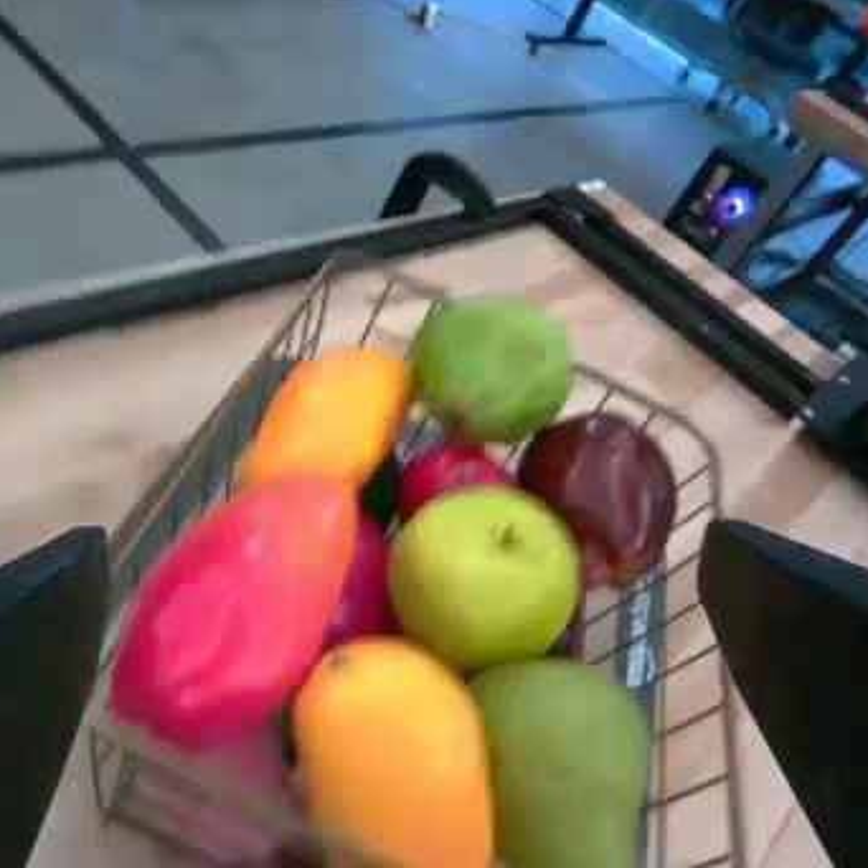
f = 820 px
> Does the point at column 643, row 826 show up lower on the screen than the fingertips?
yes
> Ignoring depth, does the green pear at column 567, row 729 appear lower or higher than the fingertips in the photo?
lower
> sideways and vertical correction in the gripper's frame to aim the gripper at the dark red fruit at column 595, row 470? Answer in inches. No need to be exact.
4 to the right / 4 down
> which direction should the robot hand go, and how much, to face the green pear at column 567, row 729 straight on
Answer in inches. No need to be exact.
3 to the right / 6 down
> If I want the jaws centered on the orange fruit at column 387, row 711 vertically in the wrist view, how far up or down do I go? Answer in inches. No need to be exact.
5 down
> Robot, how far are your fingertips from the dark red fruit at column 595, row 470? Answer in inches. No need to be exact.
12
